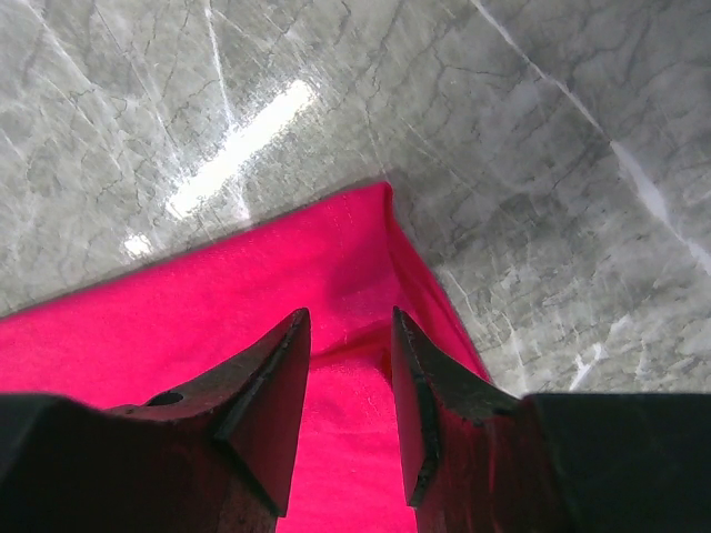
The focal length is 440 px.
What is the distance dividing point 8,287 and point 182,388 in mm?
191

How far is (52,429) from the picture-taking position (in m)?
0.03

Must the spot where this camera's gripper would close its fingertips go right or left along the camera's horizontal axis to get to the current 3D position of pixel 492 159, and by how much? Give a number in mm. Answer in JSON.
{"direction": "right", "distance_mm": 46}

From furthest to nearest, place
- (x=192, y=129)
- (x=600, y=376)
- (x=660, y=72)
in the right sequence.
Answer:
(x=600, y=376)
(x=192, y=129)
(x=660, y=72)

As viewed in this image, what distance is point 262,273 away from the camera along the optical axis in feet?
0.58

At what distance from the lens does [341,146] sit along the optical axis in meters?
0.14

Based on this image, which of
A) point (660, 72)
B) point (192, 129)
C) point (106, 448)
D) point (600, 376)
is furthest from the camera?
point (600, 376)

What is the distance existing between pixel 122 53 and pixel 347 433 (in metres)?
0.18

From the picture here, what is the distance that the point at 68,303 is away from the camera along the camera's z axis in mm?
209

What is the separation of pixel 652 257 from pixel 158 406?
151mm

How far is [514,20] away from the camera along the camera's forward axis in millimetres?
117

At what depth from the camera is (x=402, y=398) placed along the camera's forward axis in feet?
0.35

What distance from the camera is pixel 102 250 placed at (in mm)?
187

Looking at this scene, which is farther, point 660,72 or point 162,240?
point 162,240

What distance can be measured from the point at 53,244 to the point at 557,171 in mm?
206

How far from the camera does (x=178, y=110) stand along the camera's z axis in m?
0.15

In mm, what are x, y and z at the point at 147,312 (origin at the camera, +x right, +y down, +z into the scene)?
(-100, 22, 201)

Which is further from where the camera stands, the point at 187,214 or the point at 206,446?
the point at 187,214

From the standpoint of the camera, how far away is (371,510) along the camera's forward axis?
0.25 m

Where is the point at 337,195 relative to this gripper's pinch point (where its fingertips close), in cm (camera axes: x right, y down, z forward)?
(-0.4, -4.2, 0.4)

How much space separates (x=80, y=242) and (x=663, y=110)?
0.22 m

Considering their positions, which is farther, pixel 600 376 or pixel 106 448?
pixel 600 376

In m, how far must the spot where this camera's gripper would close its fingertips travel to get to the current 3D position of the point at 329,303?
0.03

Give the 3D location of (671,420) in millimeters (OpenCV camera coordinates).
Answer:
(23, 12, 32)

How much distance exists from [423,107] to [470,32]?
2.4cm

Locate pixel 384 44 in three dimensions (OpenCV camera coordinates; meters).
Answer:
(0.006, -0.064, 0.126)

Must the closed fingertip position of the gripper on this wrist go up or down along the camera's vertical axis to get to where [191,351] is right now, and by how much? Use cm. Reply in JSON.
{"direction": "down", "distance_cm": 2.3}
